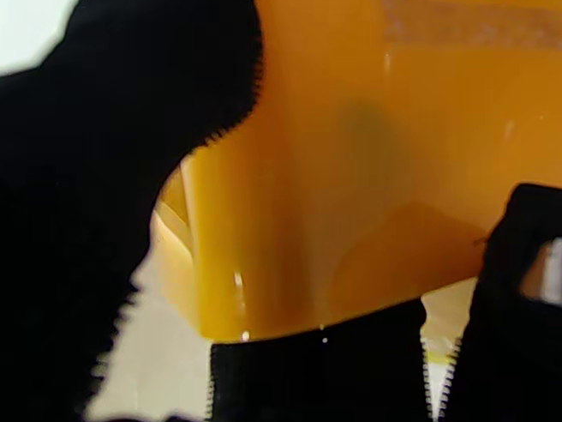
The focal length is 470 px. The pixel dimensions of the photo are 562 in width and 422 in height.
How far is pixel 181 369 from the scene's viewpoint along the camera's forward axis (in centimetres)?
81.3

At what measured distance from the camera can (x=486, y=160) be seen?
9.8 centimetres

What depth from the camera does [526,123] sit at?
4.04 inches

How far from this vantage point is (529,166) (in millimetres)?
102

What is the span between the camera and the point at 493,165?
9.9 cm

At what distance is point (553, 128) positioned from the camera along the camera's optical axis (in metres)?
0.105

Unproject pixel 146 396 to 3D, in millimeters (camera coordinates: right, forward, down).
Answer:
(-209, 823, 300)

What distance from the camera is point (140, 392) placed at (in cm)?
83.4

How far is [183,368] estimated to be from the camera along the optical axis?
32.00 inches

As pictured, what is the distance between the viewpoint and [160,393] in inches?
31.98
